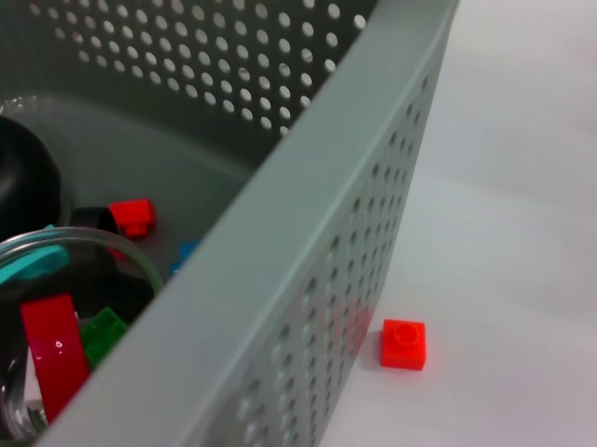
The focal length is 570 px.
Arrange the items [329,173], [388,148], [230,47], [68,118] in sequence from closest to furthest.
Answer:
[329,173] → [388,148] → [230,47] → [68,118]

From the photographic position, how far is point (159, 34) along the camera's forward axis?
249 millimetres

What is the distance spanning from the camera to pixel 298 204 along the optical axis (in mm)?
61

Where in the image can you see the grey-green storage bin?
(308, 278)

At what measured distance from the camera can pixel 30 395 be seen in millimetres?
188

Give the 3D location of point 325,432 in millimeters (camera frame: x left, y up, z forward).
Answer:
(-11, -68, 187)

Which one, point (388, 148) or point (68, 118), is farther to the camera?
point (68, 118)

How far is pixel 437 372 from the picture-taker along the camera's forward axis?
8.55 inches

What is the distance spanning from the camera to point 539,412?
0.208m

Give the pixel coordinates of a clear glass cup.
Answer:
(55, 316)

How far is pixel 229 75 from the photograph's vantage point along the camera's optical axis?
24.4 cm

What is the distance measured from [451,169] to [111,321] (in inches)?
6.84

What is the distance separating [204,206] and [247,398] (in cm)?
18.8

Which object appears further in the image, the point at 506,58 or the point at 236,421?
the point at 506,58

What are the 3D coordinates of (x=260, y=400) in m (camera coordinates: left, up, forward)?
(0.005, -0.029, 0.093)

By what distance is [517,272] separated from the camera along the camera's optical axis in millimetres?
244

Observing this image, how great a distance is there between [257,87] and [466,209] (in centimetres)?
11.2

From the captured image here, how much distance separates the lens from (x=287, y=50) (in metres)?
0.216

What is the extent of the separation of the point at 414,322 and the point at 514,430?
0.050m

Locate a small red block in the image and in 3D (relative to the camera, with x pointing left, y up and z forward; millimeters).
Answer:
(404, 345), at (-42, -44, 213)
